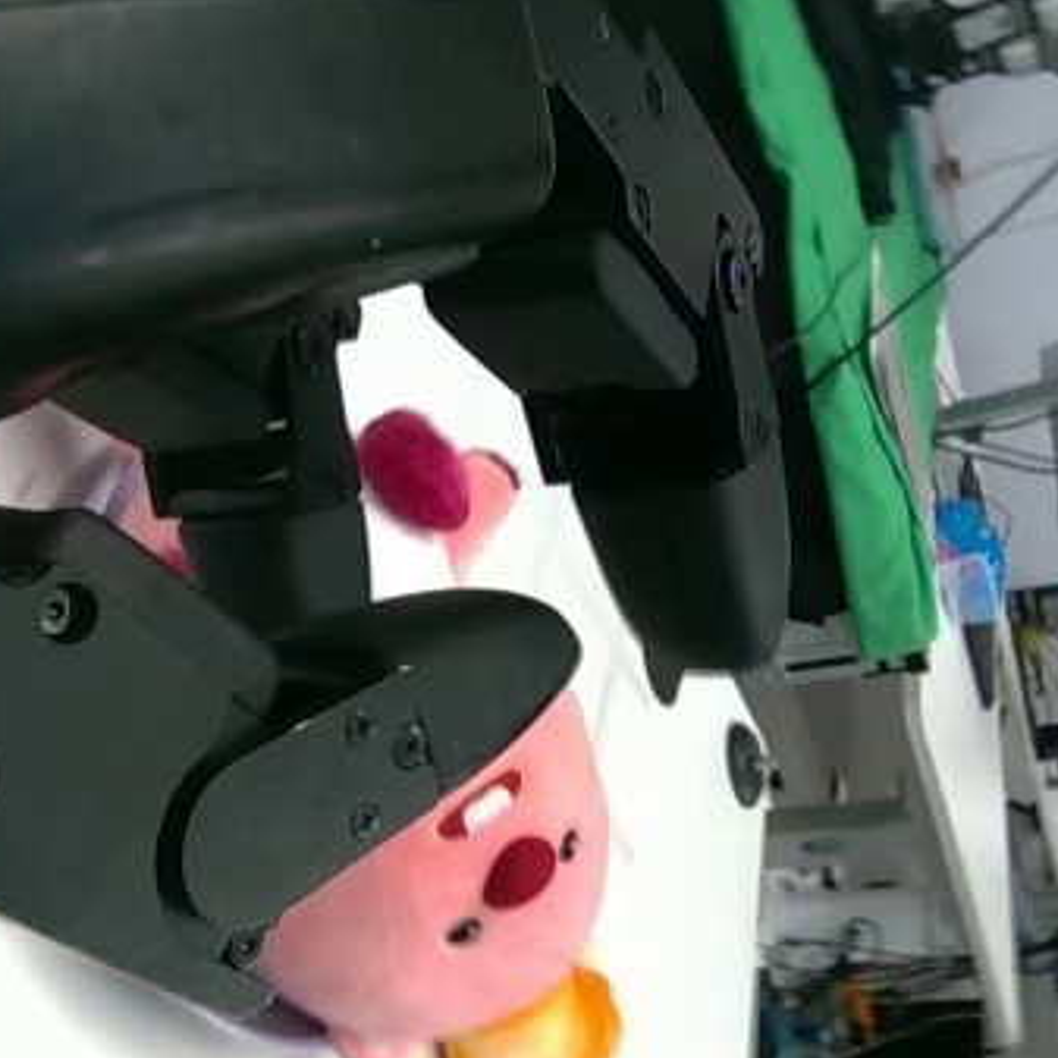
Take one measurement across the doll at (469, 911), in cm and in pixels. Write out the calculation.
Physical size ≈ 9.7 cm
Edge pixels: (326, 1025), (604, 805)
Size in pixels = √((604 - 326)² + (1025 - 805)²) = 355 px
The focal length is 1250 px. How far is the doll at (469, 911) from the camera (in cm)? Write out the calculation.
Depth = focal length × physical size / size in pixels = 1250 × 9.7 / 355 = 34.2 cm
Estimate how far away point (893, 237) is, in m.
1.293
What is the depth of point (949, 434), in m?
1.651
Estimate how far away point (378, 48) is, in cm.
7.7
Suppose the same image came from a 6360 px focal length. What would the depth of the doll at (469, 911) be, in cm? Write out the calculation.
Depth = focal length × physical size / size in pixels = 6360 × 9.7 / 355 = 173.8 cm
